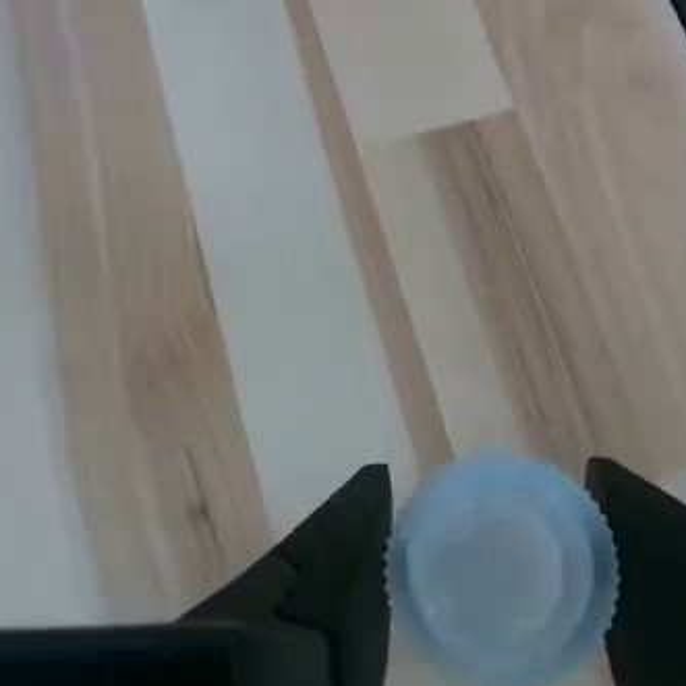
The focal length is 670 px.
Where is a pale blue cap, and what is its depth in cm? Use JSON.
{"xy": [502, 568], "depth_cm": 8.6}
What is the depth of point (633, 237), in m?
0.167
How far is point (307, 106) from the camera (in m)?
0.175
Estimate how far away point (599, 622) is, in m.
0.088
